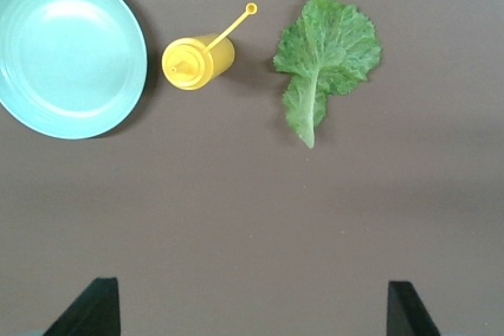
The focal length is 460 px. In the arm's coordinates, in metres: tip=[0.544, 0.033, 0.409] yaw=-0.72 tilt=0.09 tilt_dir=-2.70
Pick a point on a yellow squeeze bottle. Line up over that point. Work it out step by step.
Yellow squeeze bottle: pixel (194, 60)
Where the gripper would land: (287, 111)
Gap right in the picture ≈ -0.077 m
Gap up in the picture ≈ 0.068 m
Picture right, in the arm's axes = (cos(yaw), sin(yaw)) = (cos(-0.72), sin(-0.72)) = (0.752, -0.659)
Picture up, in the arm's axes = (-sin(yaw), cos(yaw)) = (0.659, 0.752)
Move = gap right * picture right + gap up * picture up = -0.077 * (0.752, -0.659) + 0.068 * (0.659, 0.752) = (-0.013, 0.102) m
New position = tip + move = (0.544, 0.033) + (-0.013, 0.102) = (0.531, 0.135) m
Length of the move = sqrt((-0.013)^2 + 0.102^2) = 0.103 m
Lined up before moving (within 0.02 m)? 0.103 >= 0.02, so no
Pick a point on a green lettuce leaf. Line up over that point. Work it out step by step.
Green lettuce leaf: pixel (328, 51)
Where the gripper would land: (287, 111)
Gap right in the picture ≈ 0.048 m
Gap up in the picture ≈ 0.069 m
Picture right, in the arm's axes = (cos(yaw), sin(yaw)) = (cos(-0.72), sin(-0.72)) = (0.752, -0.659)
Picture up, in the arm's axes = (-sin(yaw), cos(yaw)) = (0.659, 0.752)
Move = gap right * picture right + gap up * picture up = 0.048 * (0.752, -0.659) + 0.069 * (0.659, 0.752) = (0.082, 0.020) m
New position = tip + move = (0.544, 0.033) + (0.082, 0.020) = (0.626, 0.053) m
Length of the move = sqrt(0.082^2 + 0.020^2) = 0.084 m
Lined up before moving (within 0.02 m)? 0.084 >= 0.02, so no
